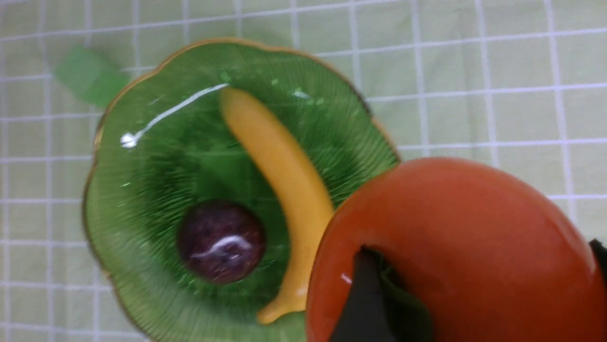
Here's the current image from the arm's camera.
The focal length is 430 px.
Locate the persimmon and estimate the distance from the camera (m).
x=473, y=238, 0.095 m

